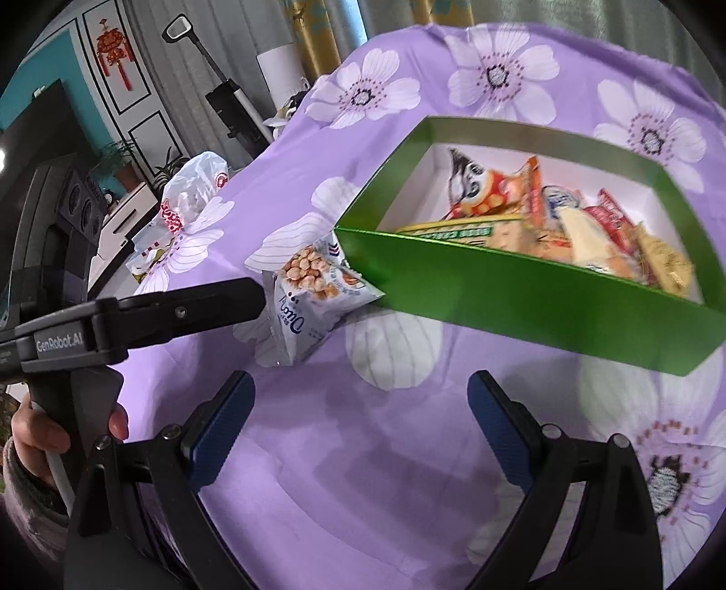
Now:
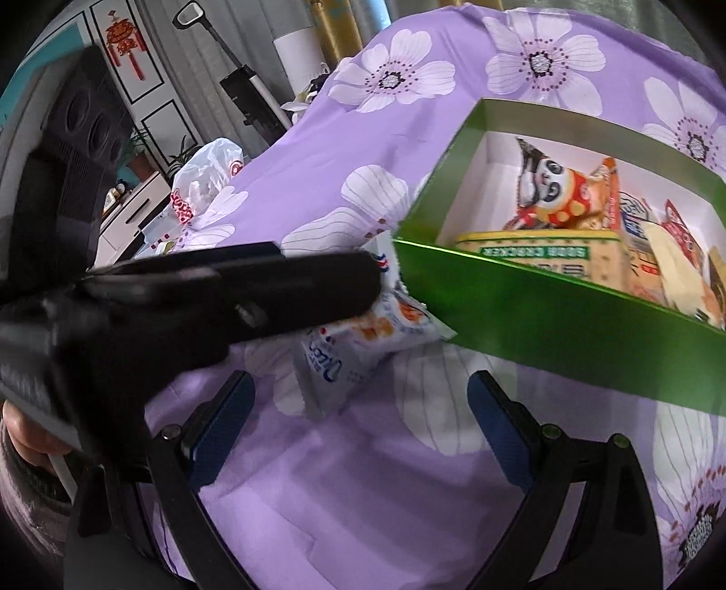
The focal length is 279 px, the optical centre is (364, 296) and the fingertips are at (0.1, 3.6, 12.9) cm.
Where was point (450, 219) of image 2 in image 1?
[390, 215]
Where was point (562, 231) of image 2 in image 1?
[477, 218]
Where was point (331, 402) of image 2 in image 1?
[296, 349]
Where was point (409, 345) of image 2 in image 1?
[351, 304]
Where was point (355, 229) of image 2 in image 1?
[320, 229]
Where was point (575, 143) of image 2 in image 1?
[518, 148]
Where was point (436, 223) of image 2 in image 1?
[375, 217]
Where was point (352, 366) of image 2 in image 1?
[312, 323]
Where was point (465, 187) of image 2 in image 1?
[408, 190]
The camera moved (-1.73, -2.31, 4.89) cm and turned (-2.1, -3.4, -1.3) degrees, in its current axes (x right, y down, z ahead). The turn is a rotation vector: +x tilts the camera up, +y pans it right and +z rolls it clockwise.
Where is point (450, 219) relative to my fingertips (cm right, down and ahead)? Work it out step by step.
Same point in image 1: (390, 215)
Lens distortion: too large to triangulate
Estimated depth ≈ 15.3 cm
Right of the camera ≈ 5.0 cm
Down from the camera ≈ -4.5 cm
Offset = (right, down, depth) - fingertips = (5.0, -4.5, 15.3) - (0.1, 3.6, 12.9) = (4.9, -8.1, 2.4) cm
Between the fingers? no
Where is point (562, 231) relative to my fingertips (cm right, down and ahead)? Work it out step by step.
Same point in image 1: (477, 218)
Lens distortion: too large to triangulate
Estimated depth ≈ 11.4 cm
Right of the camera ≈ 10.2 cm
Down from the camera ≈ -3.3 cm
Offset = (right, down, depth) - fingertips = (10.2, -3.3, 11.4) - (0.1, 3.6, 12.9) = (10.1, -6.9, -1.5) cm
Between the fingers? no
